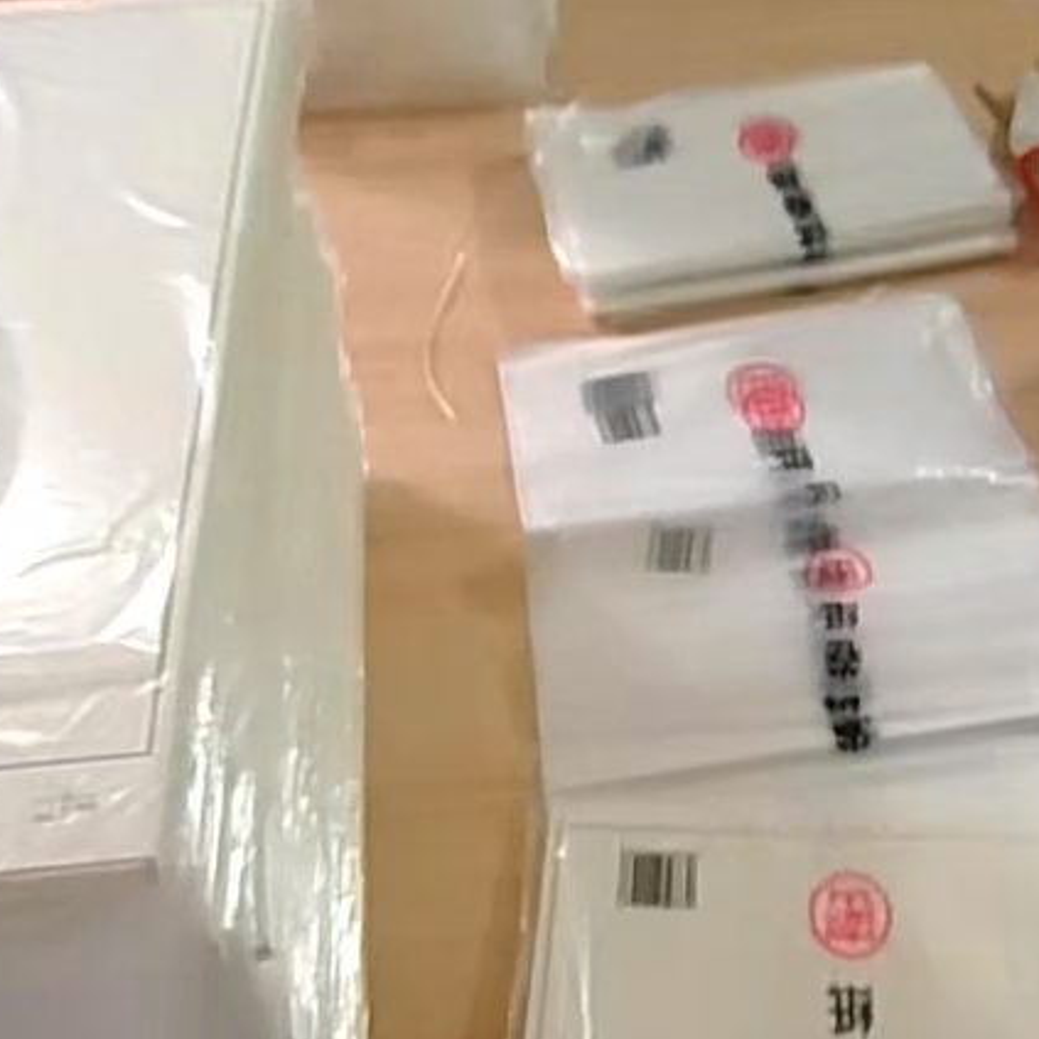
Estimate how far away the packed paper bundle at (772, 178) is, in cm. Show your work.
Edge pixels: (545, 219), (999, 163)
True span ~ 31.0 cm
Apparent span = sqrt((999 - 545)**2 + (219 - 163)**2) = 457 px
Focal length ~ 1400 px
Depth = focal length * true span / apparent span = 1400 * 31.0 / 457 = 95.0 cm
